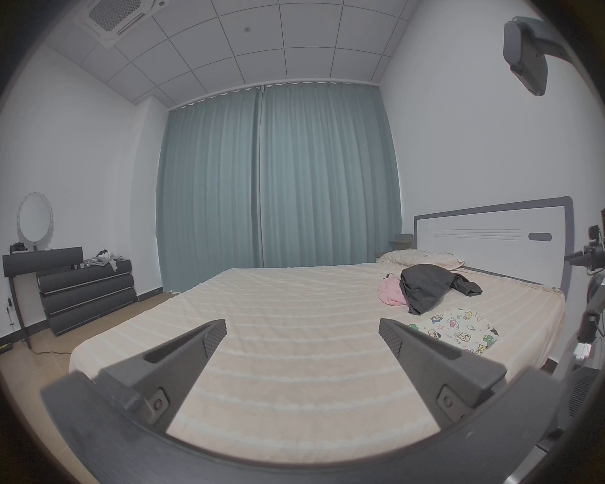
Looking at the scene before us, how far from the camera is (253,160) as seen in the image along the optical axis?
179.6 cm

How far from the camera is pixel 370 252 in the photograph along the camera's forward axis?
1891 millimetres

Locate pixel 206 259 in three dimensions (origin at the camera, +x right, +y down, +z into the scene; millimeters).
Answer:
(-1176, 207, 1840)

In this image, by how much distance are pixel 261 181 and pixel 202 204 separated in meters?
0.800

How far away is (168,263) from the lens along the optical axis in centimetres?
184.7

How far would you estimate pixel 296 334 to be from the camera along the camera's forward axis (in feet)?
1.604

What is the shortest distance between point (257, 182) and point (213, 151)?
785mm

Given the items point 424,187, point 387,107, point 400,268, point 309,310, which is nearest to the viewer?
point 309,310

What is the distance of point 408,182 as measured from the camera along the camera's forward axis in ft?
5.338

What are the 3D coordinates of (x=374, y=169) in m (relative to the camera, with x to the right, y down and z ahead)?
(0.901, -0.902, 1.824)

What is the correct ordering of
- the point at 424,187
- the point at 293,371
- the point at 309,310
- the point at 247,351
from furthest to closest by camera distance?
the point at 424,187
the point at 309,310
the point at 247,351
the point at 293,371

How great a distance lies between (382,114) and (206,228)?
2789 millimetres

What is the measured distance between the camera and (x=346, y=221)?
5.960ft

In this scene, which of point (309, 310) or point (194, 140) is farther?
point (194, 140)

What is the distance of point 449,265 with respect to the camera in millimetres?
935

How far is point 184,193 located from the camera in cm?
180.7

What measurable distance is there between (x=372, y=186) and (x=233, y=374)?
82.41 inches

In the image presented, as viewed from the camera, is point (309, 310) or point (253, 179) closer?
point (309, 310)

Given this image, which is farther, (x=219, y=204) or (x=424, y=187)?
(x=219, y=204)

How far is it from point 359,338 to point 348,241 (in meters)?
1.465

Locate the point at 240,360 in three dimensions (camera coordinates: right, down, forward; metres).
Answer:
(-0.163, 0.312, 0.359)

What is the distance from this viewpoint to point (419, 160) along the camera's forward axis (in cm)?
135.8

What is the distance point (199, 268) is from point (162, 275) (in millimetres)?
700
